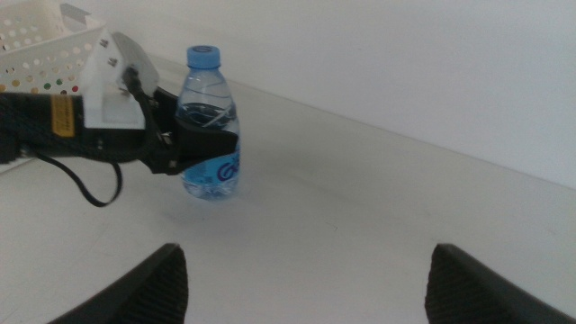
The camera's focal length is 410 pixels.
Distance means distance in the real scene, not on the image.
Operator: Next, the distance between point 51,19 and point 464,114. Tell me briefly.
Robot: Between point 51,19 and point 464,114, the distance is 61.1 centimetres.
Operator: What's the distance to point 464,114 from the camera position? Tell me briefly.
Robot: The distance from the camera to point 464,114 is 53.1 centimetres.
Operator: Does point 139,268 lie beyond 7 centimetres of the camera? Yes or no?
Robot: Yes.
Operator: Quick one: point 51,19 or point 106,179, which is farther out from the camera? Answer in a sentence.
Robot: Of point 106,179 and point 51,19, the camera is farther from point 51,19.
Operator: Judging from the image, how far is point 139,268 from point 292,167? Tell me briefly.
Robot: The distance separating point 139,268 and point 292,167 is roughly 43.4 centimetres.
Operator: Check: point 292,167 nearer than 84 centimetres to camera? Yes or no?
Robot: Yes.
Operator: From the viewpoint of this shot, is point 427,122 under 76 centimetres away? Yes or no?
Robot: Yes.
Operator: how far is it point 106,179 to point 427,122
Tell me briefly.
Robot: Point 106,179 and point 427,122 are 42.8 centimetres apart.
